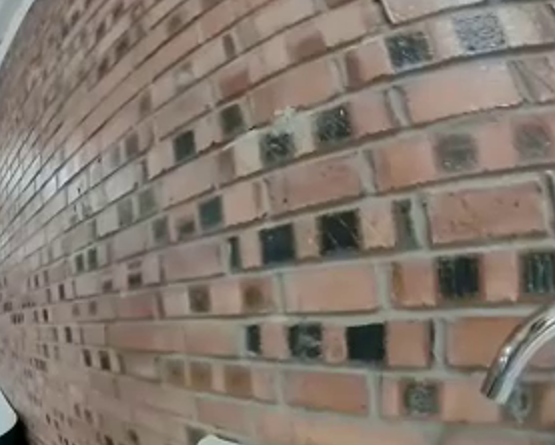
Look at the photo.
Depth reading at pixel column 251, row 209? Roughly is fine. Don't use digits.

Forty centimetres

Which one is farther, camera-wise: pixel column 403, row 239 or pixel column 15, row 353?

Pixel column 15, row 353

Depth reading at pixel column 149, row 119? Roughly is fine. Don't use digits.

Fifty-two centimetres

